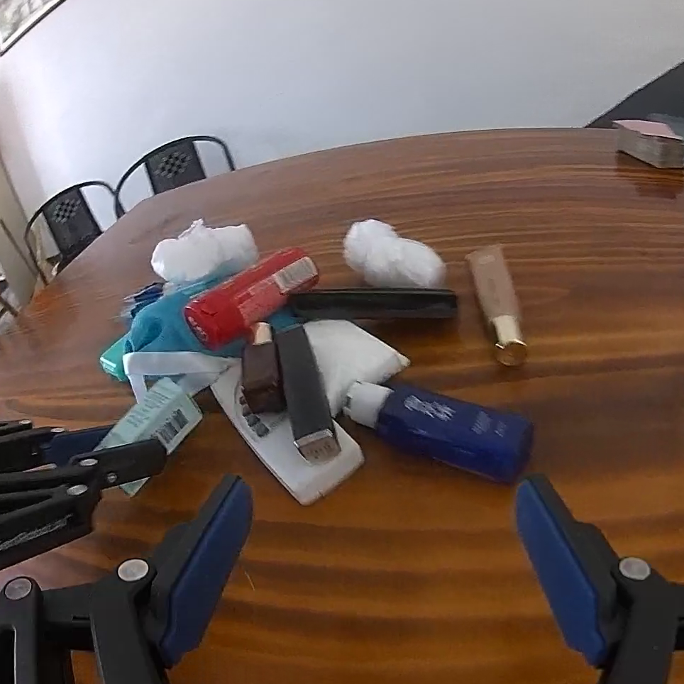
Side to side, the width of the dark blue bottle is about 0.027 m.
Checking the gold cap against the remote, the one with less depth is the remote.
From where the picture was taken, the small box is about 0.435 m away.
The picture puts the dark blue bottle at a depth of 0.181 m.
